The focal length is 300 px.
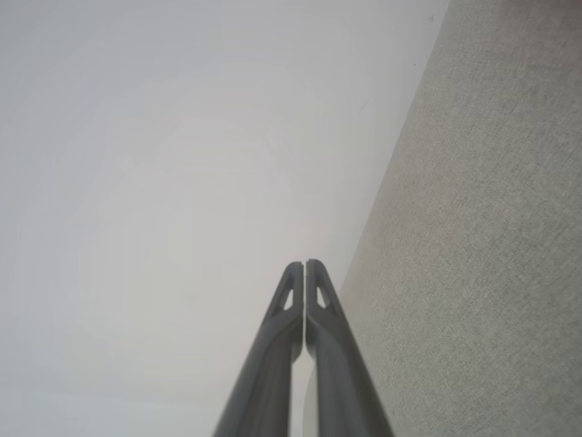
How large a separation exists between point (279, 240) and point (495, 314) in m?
0.443

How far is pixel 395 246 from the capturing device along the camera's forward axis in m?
0.315

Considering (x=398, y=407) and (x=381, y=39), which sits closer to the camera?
(x=398, y=407)

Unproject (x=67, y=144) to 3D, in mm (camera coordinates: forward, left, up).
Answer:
(475, 354, 118)

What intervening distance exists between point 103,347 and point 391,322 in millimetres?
678

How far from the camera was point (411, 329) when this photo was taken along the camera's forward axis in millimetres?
251

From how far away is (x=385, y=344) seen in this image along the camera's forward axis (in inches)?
11.57

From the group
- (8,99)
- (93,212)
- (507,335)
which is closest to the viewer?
(507,335)

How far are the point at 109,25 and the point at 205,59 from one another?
0.133 m

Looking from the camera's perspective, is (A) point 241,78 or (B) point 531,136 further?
(A) point 241,78

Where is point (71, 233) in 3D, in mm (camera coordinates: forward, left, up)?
(549, 399, -28)

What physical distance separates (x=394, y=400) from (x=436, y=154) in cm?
22.3

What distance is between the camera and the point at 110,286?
608 mm

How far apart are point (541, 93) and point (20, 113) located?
62.6 centimetres

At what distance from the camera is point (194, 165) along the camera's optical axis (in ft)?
1.686

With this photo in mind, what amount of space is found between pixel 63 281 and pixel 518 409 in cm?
72.3

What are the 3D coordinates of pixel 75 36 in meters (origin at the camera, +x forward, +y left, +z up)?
(0.410, 0.299, 0.254)

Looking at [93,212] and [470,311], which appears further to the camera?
[93,212]

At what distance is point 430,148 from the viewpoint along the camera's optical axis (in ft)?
0.920

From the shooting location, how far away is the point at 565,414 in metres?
0.125

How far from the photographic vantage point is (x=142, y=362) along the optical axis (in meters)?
0.709

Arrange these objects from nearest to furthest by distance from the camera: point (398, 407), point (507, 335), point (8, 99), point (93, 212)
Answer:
point (507, 335) < point (398, 407) < point (8, 99) < point (93, 212)

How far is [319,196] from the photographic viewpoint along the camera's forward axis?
55.6cm
